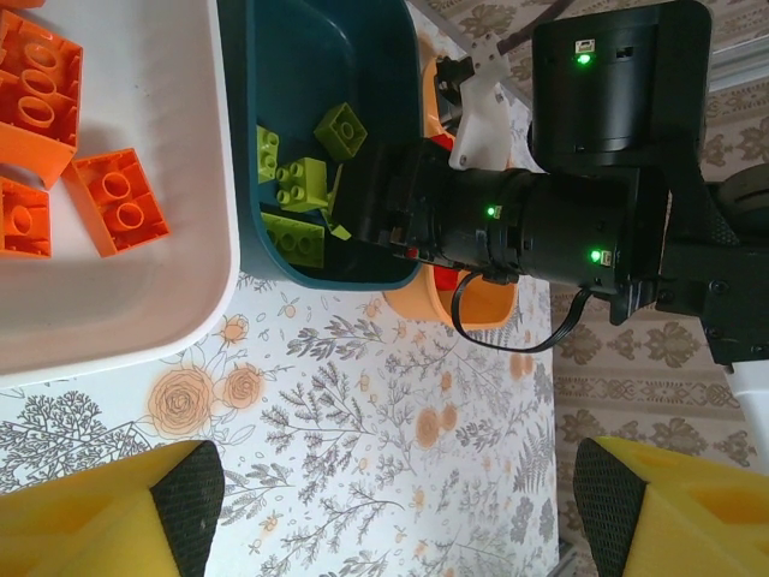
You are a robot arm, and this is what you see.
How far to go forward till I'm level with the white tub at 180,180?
approximately 18.9 cm

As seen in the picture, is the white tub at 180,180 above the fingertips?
yes

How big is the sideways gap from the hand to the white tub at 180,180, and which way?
left by 11.8 cm

